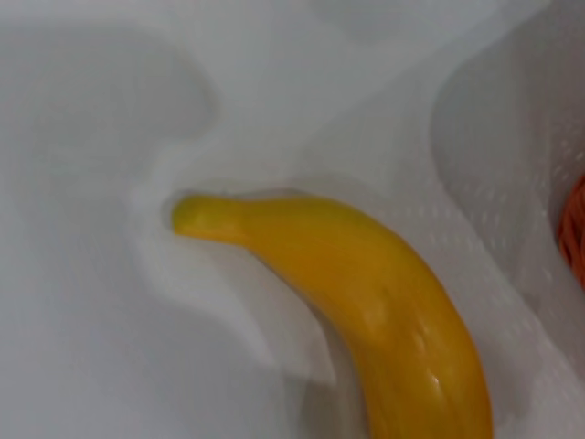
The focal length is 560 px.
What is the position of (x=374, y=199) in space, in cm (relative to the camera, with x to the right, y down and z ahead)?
(3.2, -0.8, 20.2)

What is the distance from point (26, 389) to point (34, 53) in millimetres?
106

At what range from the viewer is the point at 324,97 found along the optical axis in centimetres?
20.1

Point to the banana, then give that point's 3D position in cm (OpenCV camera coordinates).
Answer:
[393, 303], at (3.2, 2.5, 16.9)

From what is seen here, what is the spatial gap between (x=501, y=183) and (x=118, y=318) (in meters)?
0.15

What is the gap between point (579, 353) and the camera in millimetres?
217

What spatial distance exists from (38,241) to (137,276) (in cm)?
3.2

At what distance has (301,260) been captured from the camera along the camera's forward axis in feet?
0.56

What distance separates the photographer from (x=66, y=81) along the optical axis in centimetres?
18.2

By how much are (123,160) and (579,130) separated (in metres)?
0.18

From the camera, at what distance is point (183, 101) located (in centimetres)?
19.0

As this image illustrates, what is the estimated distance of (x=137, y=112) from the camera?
0.19 metres

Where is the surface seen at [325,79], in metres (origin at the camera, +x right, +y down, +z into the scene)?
(0.014, -0.052, 0.201)

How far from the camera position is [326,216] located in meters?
0.17

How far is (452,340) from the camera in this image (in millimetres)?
170

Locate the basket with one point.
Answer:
(575, 230)
